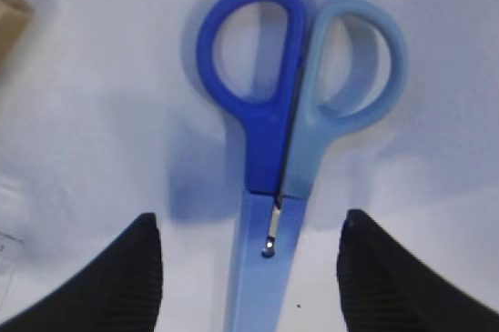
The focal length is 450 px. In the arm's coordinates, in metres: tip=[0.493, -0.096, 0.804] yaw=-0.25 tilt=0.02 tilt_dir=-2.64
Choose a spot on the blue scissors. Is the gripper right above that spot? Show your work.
Blue scissors: pixel (280, 166)
Going straight down, the gripper lands at: (247, 213)
Offset right in the picture ≈ 0.009 m
Offset up in the picture ≈ 0.014 m
Picture right, in the arm's axes = (cos(yaw), sin(yaw)) = (cos(-0.25), sin(-0.25)) = (0.969, -0.247)
Picture up, in the arm's axes = (-sin(yaw), cos(yaw)) = (0.247, 0.969)
Move = offset right · picture right + offset up · picture up = 0.009 · (0.969, -0.247) + 0.014 · (0.247, 0.969) = (0.012, 0.011) m
Goal = tip + move = (0.493, -0.096) + (0.012, 0.011) = (0.505, -0.085) m
Length of the move = √(0.012² + 0.011²) = 0.016 m
Lined up (within 0.02 m)? 0.016 < 0.02, so yes
